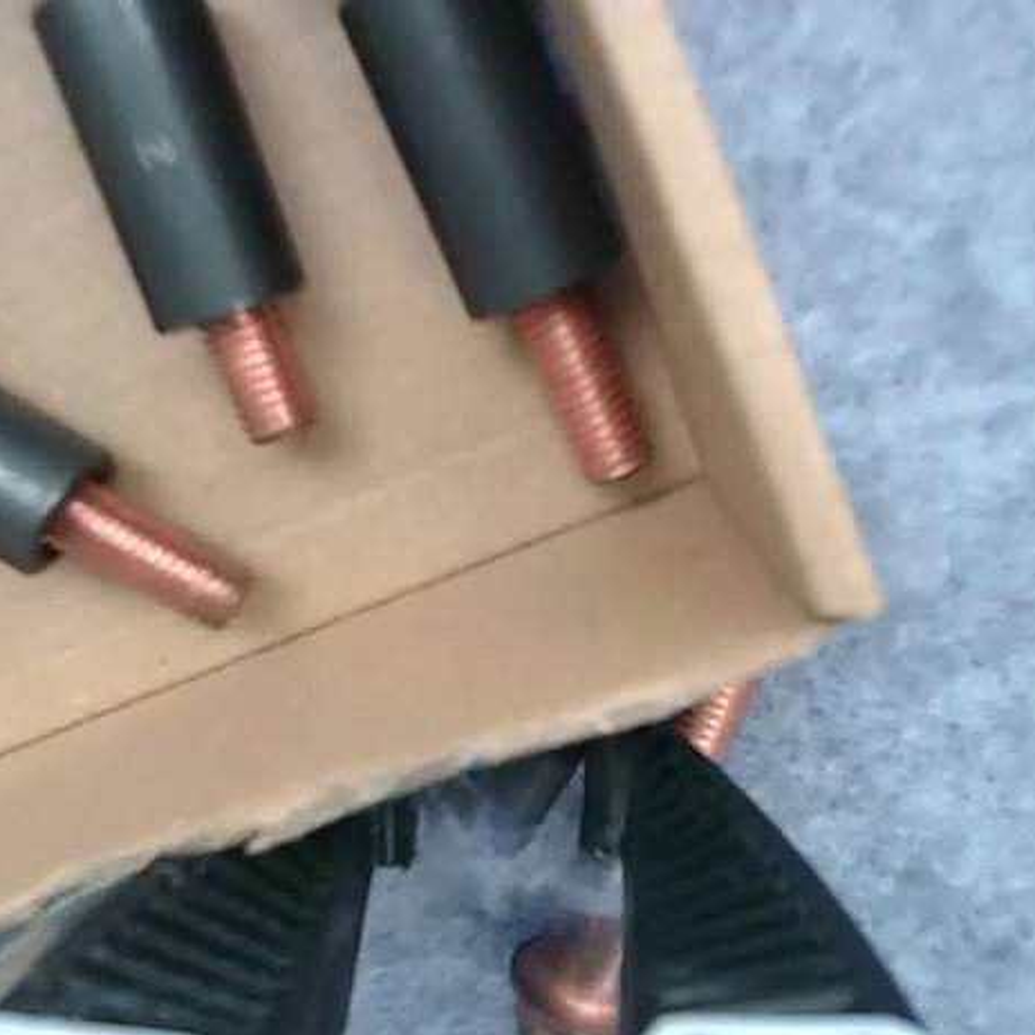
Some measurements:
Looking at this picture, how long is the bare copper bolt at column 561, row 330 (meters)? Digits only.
0.020
